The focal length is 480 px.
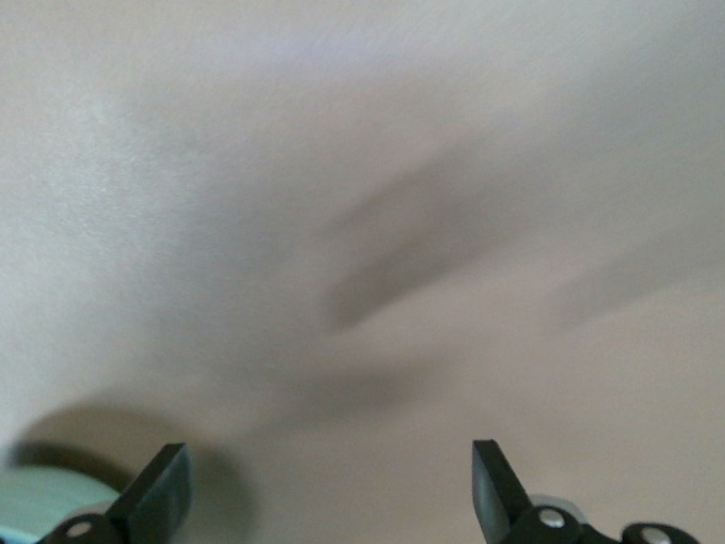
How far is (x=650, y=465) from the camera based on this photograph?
24.3cm

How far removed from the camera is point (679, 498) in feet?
0.825

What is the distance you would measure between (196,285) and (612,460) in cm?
22.4

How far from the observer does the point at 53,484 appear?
0.217 m

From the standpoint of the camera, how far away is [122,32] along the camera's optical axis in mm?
170

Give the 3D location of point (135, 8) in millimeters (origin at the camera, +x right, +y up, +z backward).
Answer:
(-80, 93, -166)

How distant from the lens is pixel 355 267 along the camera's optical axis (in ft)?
0.666

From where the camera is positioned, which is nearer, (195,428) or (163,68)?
(163,68)

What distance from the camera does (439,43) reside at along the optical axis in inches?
6.54

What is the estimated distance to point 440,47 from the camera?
0.547 feet

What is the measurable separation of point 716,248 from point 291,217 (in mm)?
174

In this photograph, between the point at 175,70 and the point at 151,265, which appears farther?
the point at 151,265

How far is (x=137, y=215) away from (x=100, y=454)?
0.461ft

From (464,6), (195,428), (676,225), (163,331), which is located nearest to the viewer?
(464,6)

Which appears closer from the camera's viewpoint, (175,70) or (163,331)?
(175,70)

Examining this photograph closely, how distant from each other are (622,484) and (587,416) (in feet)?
0.173

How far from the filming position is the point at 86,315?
21.8cm

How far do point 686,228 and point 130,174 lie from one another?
224 millimetres

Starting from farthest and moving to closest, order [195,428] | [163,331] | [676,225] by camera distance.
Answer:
[195,428]
[163,331]
[676,225]

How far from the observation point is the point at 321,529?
0.274m

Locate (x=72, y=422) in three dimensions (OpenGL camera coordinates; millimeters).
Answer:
(-149, -77, -244)

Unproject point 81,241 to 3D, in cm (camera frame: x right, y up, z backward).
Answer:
(-12.0, 1.3, -20.3)

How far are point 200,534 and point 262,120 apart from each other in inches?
9.39
